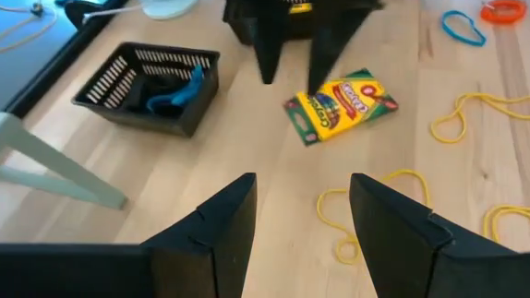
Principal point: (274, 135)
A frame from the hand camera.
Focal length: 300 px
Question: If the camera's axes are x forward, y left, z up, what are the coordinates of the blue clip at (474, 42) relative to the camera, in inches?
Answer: (15.4, -10.4, 4.8)

